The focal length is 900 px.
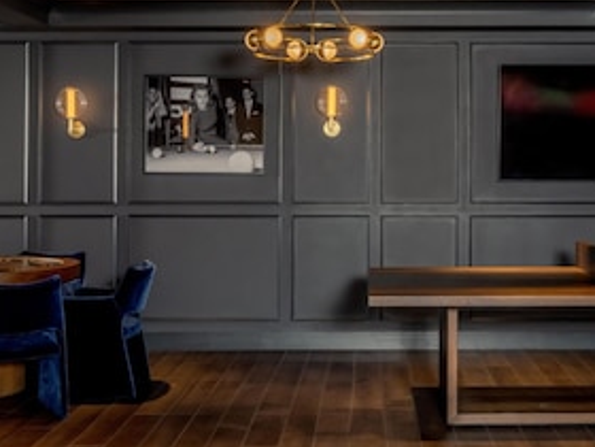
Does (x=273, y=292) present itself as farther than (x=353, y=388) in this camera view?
Yes

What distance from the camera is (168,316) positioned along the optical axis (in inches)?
279

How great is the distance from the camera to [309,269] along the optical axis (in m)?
7.00

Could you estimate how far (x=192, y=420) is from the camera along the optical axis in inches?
198

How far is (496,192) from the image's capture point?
6838mm

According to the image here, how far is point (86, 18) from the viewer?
6.75 meters

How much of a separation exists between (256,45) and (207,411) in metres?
2.13

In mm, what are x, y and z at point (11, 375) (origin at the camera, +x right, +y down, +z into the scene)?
(-1692, 896, 5647)

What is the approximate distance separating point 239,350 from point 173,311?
1.94 feet

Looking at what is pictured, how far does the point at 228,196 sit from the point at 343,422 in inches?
101

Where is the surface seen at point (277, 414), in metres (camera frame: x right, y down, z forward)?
(-0.10, 1.05, 5.13)

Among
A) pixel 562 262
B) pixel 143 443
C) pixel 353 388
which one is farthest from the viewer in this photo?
pixel 562 262

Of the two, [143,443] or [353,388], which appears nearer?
[143,443]

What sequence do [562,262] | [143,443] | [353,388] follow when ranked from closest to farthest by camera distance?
[143,443]
[353,388]
[562,262]

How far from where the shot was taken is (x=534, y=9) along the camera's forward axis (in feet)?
20.8

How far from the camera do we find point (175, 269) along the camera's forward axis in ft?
23.2

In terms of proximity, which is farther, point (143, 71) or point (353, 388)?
point (143, 71)

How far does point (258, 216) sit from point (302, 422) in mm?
2356

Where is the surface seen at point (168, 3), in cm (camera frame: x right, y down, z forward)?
(-94, -163, 667)

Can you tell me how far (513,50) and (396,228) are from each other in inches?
64.9

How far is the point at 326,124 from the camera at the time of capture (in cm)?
649

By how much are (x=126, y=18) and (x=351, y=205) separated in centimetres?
219

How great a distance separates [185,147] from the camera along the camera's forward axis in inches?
276
